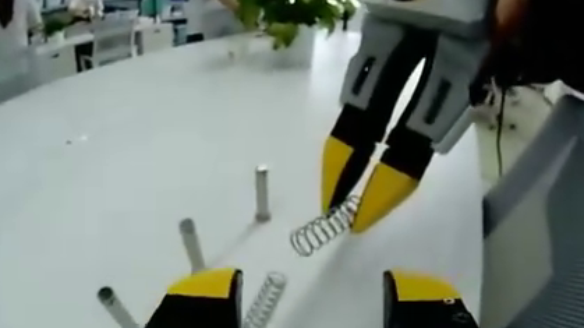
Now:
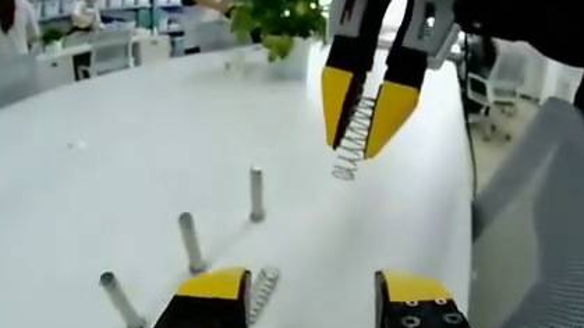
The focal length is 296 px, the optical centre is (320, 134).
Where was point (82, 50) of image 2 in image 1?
[85, 40]
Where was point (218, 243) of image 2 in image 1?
[221, 247]
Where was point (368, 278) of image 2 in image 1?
[377, 278]
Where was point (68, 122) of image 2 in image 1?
[69, 116]
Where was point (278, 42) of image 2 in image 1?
[283, 30]
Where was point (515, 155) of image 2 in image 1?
[527, 155]
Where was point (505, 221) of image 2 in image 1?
[516, 222]
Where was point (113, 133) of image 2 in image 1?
[114, 127]
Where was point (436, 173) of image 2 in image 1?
[446, 169]
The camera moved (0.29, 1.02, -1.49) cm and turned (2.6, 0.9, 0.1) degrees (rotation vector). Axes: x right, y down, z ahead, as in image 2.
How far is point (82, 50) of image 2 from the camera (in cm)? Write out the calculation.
Same point in image 1: (85, 40)
Lens distortion: too large to triangulate
Depth by eye ≈ 203.1 cm
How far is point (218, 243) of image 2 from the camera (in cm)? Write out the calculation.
Same point in image 1: (221, 247)
Lens distortion: too large to triangulate
Depth by eye ≈ 24.7 cm
